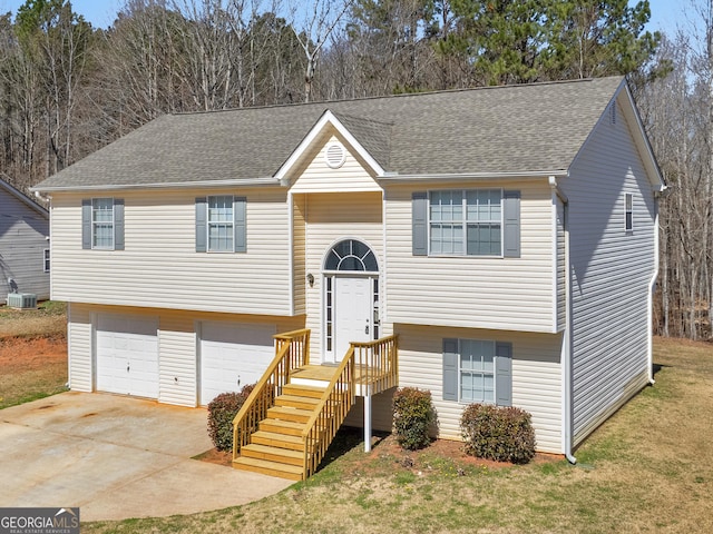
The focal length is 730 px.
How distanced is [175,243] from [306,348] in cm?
459

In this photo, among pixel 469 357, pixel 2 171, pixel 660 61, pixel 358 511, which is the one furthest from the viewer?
pixel 2 171

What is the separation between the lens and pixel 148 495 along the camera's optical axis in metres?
13.4

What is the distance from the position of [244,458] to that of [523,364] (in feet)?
20.2

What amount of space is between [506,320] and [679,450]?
489cm

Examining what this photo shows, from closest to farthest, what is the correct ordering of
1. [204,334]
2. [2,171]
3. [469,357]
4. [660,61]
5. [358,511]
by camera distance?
1. [358,511]
2. [469,357]
3. [204,334]
4. [660,61]
5. [2,171]

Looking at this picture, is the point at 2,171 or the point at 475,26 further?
the point at 2,171

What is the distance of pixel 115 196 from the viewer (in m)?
20.0

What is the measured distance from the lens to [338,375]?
15234mm

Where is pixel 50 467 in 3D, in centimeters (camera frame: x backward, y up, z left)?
(-1495, -414, 630)

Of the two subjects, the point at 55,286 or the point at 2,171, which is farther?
the point at 2,171

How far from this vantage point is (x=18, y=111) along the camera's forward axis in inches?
2311

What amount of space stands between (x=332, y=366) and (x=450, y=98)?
836cm

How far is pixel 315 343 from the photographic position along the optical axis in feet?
59.1

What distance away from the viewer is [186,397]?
20.0m

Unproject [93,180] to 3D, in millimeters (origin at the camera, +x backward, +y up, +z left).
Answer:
(-20516, 2441, 7450)

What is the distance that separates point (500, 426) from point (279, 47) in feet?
119

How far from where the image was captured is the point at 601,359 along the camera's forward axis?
691 inches

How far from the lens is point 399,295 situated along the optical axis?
1590cm

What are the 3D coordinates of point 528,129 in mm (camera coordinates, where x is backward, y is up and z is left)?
(-16750, 3176, -3973)

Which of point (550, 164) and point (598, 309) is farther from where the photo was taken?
point (598, 309)

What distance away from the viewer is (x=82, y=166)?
22.0 metres

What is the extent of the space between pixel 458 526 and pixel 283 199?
8908 mm
